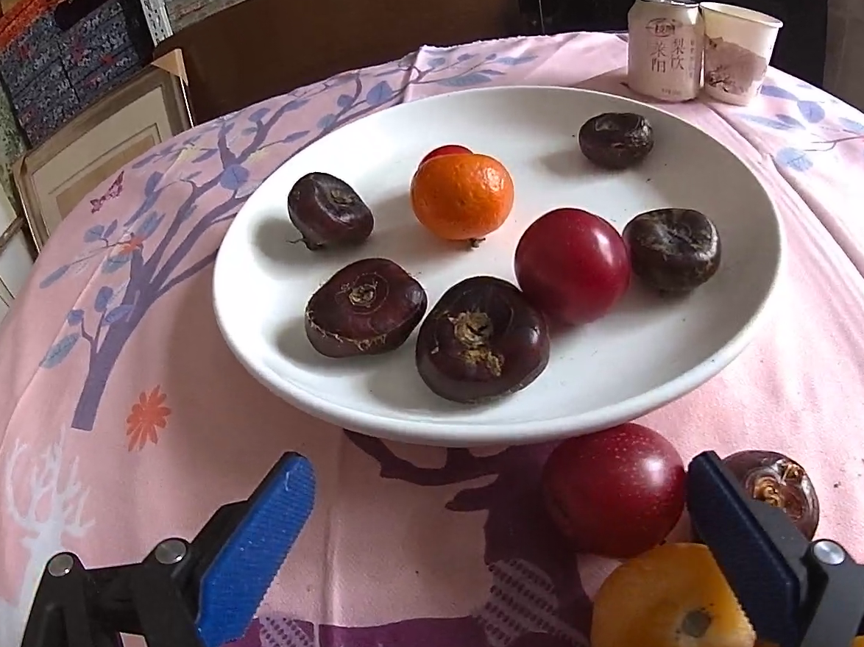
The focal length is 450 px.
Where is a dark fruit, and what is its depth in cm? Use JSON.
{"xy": [366, 310], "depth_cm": 15.1}
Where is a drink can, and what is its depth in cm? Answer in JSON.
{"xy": [664, 51], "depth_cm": 29.0}
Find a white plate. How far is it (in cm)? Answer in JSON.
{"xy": [628, 363], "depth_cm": 15.1}
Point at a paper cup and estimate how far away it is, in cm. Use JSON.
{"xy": [738, 35], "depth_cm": 26.4}
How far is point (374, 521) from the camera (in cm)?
13.1
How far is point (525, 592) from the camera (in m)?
0.11
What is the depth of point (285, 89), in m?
0.87
